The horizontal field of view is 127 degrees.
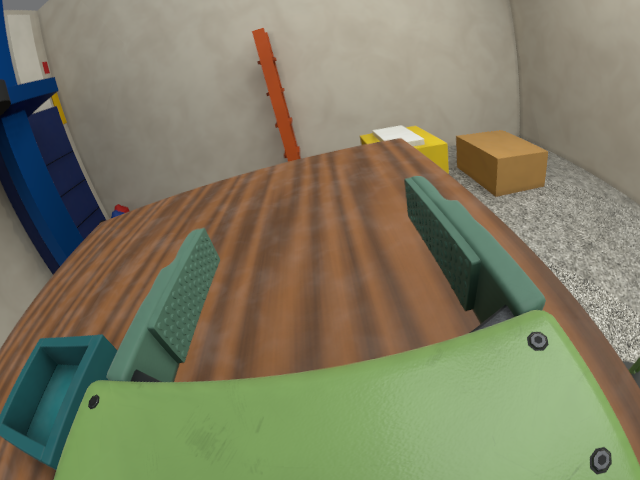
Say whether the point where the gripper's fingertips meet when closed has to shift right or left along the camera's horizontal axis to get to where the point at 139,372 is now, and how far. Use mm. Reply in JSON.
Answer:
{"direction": "left", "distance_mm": 50}

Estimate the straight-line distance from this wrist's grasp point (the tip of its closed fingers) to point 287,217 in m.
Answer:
0.29

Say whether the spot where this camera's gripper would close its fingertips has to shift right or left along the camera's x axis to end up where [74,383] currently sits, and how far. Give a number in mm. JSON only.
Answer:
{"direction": "left", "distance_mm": 203}

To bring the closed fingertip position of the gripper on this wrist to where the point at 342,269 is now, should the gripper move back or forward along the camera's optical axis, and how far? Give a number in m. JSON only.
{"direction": "forward", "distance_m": 0.159}

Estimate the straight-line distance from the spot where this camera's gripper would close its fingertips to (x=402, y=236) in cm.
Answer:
21.1

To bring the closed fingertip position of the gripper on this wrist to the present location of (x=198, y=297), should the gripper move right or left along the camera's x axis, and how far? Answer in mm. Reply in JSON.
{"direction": "left", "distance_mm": 48}

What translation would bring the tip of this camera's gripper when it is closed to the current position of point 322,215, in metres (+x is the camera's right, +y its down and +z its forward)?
(0.011, -0.026, 0.267)

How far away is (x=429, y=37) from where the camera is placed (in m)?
2.22

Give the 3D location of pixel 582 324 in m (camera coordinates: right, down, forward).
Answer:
(0.221, 0.071, 0.165)

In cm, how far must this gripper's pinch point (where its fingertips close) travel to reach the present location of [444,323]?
15.2

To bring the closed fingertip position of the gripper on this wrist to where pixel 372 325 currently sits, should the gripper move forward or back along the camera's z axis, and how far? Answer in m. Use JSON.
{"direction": "forward", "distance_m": 0.089}

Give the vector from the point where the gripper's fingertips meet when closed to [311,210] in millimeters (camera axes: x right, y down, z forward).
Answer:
(-5, -35, 288)

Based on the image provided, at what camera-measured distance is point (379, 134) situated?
203.3 centimetres

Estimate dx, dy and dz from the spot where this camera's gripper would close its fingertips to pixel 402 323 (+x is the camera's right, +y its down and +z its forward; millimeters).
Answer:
(76, 79, 83)

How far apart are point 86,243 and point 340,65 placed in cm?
255.4

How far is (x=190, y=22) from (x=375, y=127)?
213.2 centimetres

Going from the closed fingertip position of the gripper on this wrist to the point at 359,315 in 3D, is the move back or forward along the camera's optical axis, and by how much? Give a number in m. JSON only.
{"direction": "forward", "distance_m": 0.102}

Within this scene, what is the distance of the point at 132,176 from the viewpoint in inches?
109.52

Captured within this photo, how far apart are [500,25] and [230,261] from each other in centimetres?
355.0

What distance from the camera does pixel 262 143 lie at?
9.017 feet
